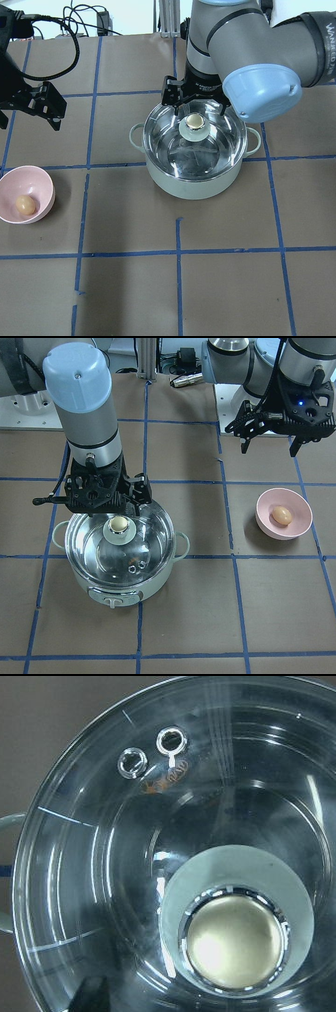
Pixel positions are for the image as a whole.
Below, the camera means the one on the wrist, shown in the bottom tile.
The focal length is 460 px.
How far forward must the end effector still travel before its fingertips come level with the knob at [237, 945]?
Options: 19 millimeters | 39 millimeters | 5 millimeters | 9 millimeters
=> 19 millimeters
